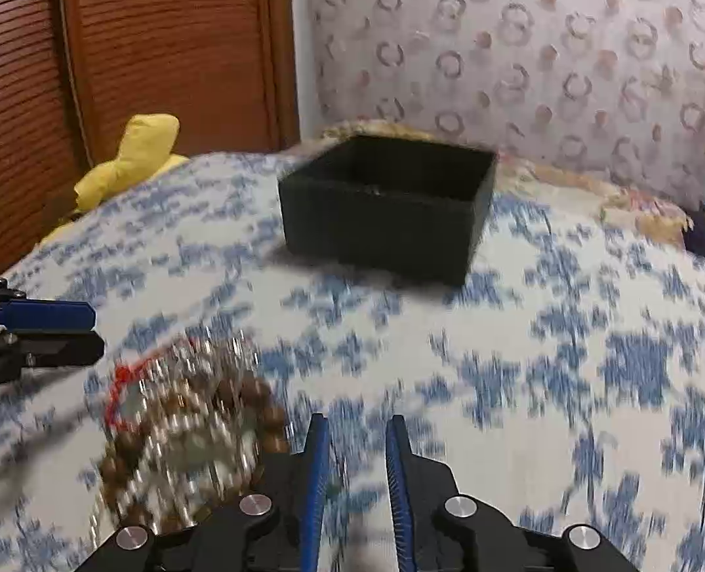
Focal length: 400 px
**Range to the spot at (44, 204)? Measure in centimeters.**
Depth: 70.9 centimeters.

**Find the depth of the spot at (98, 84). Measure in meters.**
0.710 meters or so.

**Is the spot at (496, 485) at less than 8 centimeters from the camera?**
no

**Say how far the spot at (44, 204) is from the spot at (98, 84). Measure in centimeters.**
Looks like 29.7 centimeters.

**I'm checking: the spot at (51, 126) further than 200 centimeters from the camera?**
no

